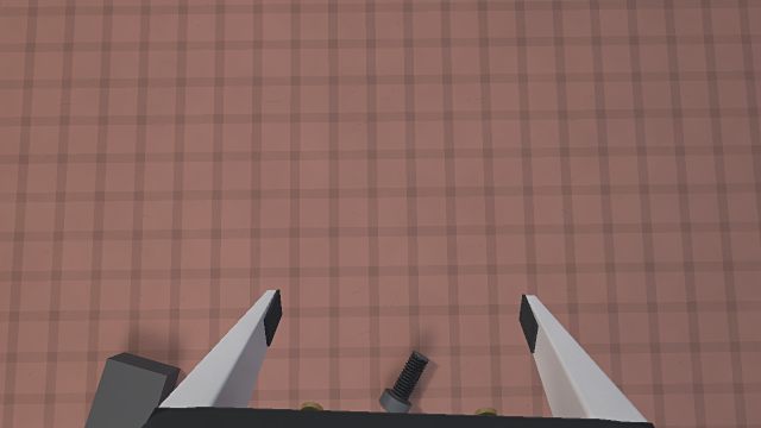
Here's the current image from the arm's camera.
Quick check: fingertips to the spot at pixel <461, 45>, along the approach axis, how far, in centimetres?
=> Roughly 31.3 cm
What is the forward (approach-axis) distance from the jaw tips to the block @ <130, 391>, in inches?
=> Roughly 5.4 in
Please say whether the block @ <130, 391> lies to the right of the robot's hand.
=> No
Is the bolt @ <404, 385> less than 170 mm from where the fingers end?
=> No
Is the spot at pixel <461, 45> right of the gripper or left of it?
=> Right
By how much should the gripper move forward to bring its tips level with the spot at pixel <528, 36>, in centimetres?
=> Roughly 32.0 cm
